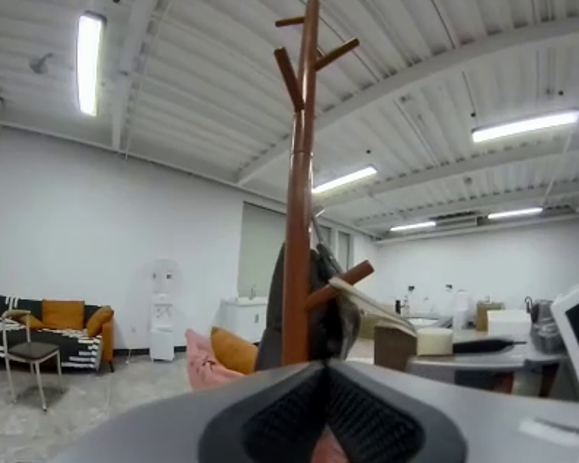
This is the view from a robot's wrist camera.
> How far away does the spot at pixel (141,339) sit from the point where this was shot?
approximately 2.45 m
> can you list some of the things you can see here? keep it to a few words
coat rack, sofa, chair, cushions, ceiling lights
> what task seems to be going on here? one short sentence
the gripper seems to be up close to a wooden coat rack, but it's not clear what it's doing with it.
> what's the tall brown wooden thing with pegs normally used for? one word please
hanging
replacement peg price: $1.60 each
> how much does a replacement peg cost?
$1.60 each
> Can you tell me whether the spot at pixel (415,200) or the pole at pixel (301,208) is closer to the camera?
the pole at pixel (301,208)
